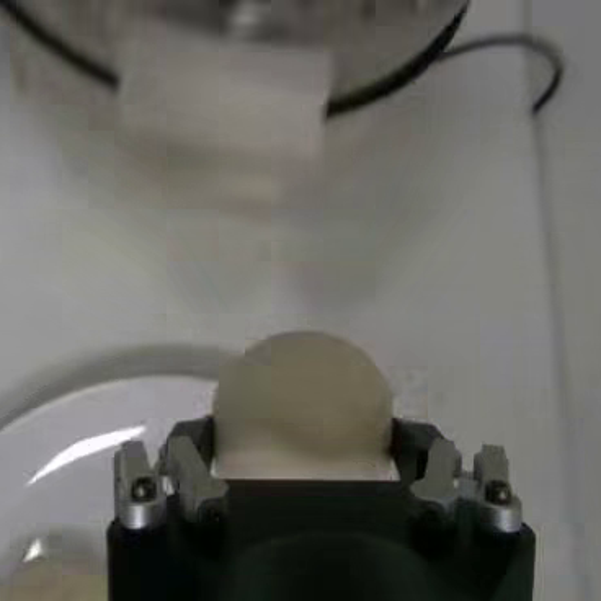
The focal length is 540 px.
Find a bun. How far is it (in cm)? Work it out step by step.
Position in the image: (301, 397)
Edges: (214, 405), (392, 405)
Size in the image = 392 - 214 = 178 px
True size ≈ 7.4 cm
Depth = focal length * true size / size in the image = 540 * 7.4 / 178 = 22.4 cm
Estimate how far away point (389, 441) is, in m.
0.216
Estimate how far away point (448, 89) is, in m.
0.508
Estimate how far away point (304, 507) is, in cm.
15.2
